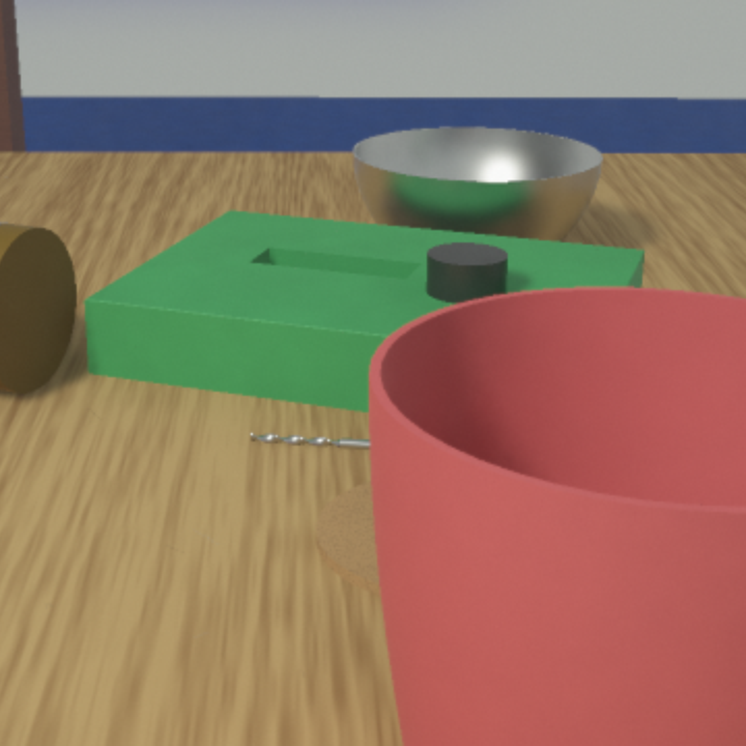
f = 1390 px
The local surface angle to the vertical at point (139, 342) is 0°.
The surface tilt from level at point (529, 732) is 83°.
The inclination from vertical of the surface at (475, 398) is 3°.
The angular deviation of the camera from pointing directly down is 69°.
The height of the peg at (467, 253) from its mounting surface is 0.7 inches.
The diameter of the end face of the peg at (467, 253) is 1.4 inches.
